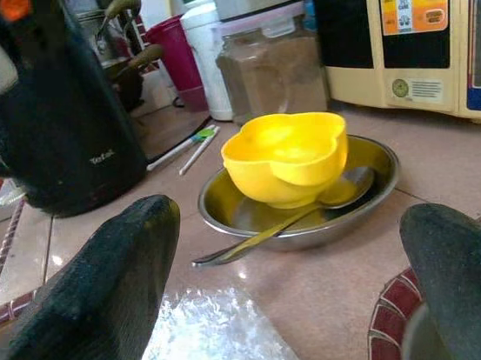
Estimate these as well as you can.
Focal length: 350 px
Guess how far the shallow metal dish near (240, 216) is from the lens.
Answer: 0.286 m
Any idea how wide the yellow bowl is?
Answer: 0.090 m
